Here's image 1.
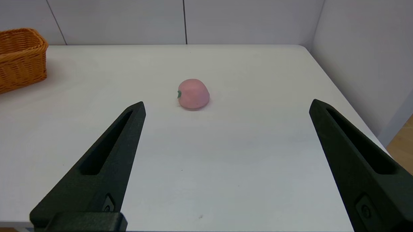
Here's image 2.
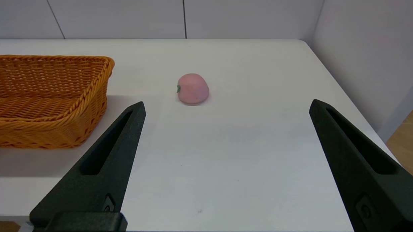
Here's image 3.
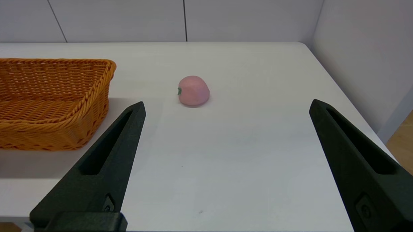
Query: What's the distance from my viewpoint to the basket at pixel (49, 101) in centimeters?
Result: 42.3
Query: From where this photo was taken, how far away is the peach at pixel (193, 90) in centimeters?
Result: 42.9
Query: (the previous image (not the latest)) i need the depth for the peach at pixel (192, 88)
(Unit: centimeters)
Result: 42.6
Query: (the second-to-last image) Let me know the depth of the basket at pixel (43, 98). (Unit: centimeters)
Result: 42.1
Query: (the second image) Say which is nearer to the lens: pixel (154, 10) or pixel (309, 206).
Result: pixel (309, 206)
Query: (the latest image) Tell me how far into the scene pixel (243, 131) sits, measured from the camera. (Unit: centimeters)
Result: 38.7
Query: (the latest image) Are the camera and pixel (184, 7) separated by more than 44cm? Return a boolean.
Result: true
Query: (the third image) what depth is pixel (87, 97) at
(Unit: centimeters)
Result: 32.0
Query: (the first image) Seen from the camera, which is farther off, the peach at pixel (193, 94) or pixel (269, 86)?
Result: pixel (269, 86)
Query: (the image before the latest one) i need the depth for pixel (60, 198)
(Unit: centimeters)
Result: 6.3
